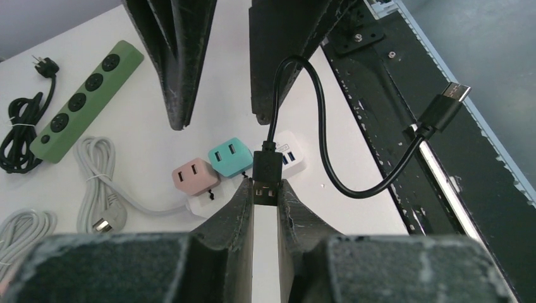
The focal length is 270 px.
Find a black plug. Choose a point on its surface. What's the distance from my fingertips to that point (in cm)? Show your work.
Where the fingertips would meet: at (266, 184), depth ≈ 14.9 cm
Black plug: at (47, 67), depth ≈ 54.2 cm
Forward = object depth - fingertip depth = 54.2 - 14.9 = 39.3 cm
Right of the fingertips ≈ -44.5 cm
Down from the fingertips ≈ -18.8 cm
Total distance = √(forward² + right² + down²) = √(39.3² + (-44.5)² + (-18.8)²) = 62.3 cm
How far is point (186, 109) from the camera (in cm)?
12.4
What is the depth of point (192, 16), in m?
0.096
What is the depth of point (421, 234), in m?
0.294
